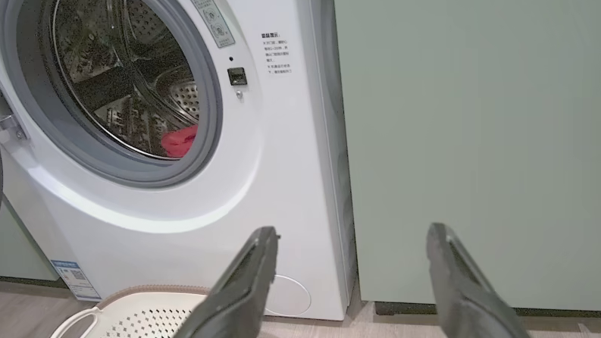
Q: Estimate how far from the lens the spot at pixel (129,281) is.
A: Relative to the camera, the spot at pixel (129,281) sits at a depth of 0.77 metres.
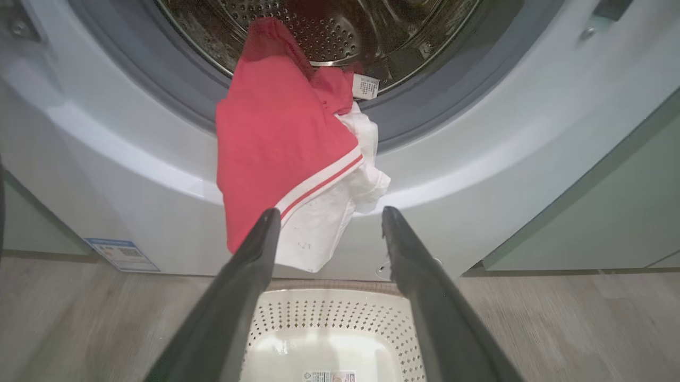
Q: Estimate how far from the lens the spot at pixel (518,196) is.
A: Relative to the camera, the spot at pixel (518,196) sits at a depth of 0.29 metres.
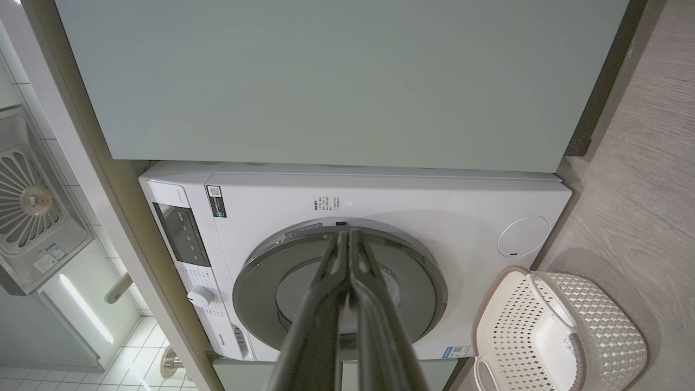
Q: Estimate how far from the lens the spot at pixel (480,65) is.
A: Relative to the camera, the spot at pixel (480,65) sits at a depth of 0.39 metres.
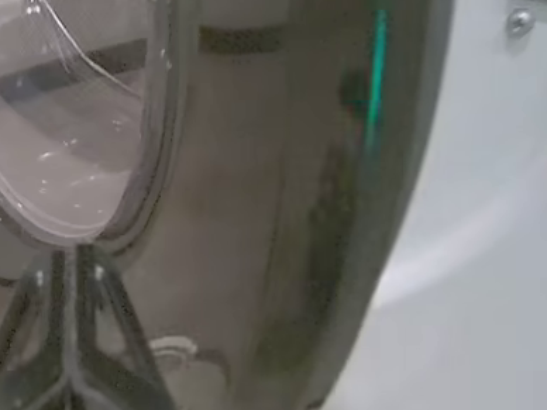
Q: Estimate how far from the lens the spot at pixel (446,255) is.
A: Relative to the camera, the spot at pixel (446,255) sits at a depth of 0.34 metres.
